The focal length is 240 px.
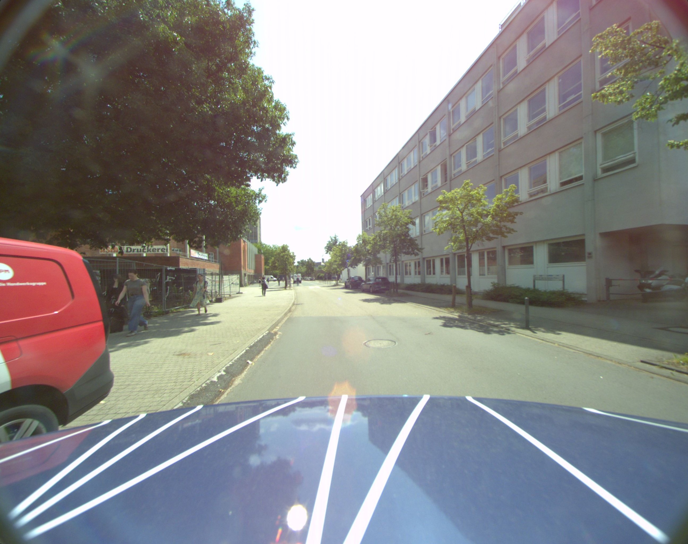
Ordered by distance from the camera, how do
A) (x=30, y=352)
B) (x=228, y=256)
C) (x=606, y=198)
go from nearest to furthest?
1. (x=30, y=352)
2. (x=606, y=198)
3. (x=228, y=256)

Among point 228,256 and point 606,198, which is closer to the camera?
point 606,198

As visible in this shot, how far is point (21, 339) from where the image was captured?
5.72 ft

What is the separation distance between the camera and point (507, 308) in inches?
404

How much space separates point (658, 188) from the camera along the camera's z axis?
27.6 feet

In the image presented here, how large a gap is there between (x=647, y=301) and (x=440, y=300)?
8173mm

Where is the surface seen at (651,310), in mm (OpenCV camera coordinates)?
(10597, 1246, 8372)

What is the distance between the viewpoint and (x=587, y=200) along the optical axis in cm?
1032

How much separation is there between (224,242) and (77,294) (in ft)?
57.8

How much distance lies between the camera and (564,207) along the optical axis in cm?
1133

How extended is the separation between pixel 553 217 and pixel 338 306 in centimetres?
1160

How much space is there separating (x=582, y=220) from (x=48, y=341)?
51.6 feet

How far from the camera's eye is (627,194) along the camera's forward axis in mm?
9186

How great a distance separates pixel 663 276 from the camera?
30.7ft

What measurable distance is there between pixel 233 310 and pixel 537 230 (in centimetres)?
1600

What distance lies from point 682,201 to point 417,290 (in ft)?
44.9

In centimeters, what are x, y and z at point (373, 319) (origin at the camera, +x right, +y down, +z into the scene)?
(102, 166, 888)

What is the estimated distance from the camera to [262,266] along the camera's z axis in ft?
249

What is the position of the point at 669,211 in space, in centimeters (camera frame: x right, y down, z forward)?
(1140, -222, 849)

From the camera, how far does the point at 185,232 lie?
48.8 feet

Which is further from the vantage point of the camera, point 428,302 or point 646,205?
point 428,302

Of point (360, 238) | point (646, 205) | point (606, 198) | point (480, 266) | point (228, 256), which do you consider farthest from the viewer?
point (228, 256)
